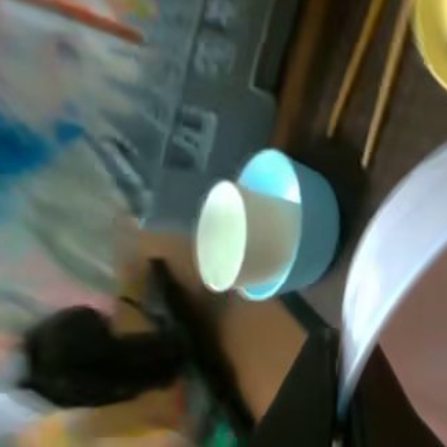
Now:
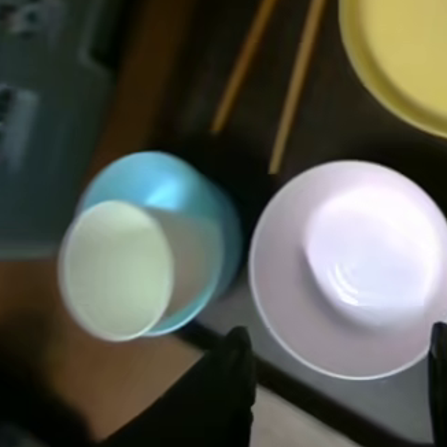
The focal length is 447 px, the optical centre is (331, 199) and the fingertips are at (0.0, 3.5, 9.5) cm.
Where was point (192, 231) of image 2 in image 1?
[284, 211]
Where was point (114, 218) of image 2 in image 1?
[223, 193]
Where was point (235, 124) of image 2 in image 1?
[345, 127]
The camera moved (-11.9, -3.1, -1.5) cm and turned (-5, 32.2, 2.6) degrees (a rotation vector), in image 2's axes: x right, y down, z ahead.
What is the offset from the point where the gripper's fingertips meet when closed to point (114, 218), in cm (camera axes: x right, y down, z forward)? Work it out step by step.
Match in image 1: (223, 193)
Lens distortion: small
Corrected for the turn = (223, 193) rotated by (5, -32.2, -2.6) degrees = (-132, 157)
Shift in x = -132 - 114 = -246 px
Pixels from centre = -132 - 331 = -463 px
Depth = (focal length × move right - pixels from centre × move ahead) / shift = (447 × (-11.9) - (-463) × (-1.5)) / (-246) = (-5319.3 - 694.5) / (-246) = -6013.8 / (-246) = 24.4 cm
Right of the camera ≈ -12.0 cm
Down from the camera ≈ 1.1 cm
Offset = (right, down, depth) - fingertips = (-12.0, 1.1, 24.4) - (0.0, 3.5, 9.5) = (-12.0, -2.4, 14.9) cm
Between the fingers? no
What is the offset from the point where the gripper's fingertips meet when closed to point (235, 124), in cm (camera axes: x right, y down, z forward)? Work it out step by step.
Match in image 1: (345, 127)
Lens distortion: small
Corrected for the turn = (345, 127) rotated by (5, -32.2, -2.6) degrees = (61, 76)
Shift in x = 61 - 235 = -174 px
Pixels from centre = 61 - 331 = -270 px
Depth = (focal length × move right - pixels from centre × move ahead) / shift = (447 × (-11.9) - (-270) × (-1.5)) / (-174) = (-5319.3 - 405) / (-174) = -5724.3 / (-174) = 32.9 cm
Right of the camera = (x - centre x) × depth / focal length = (235 - 331) × 32.9 / 447 = -7.1 cm
Down from the camera = (y - centre y) × depth / focal length = (124 - 199) × 32.9 / 447 = -5.5 cm
Offset = (right, down, depth) - fingertips = (-7.1, -5.5, 32.9) - (0.0, 3.5, 9.5) = (-7.1, -9.0, 23.4) cm
Between the fingers? no
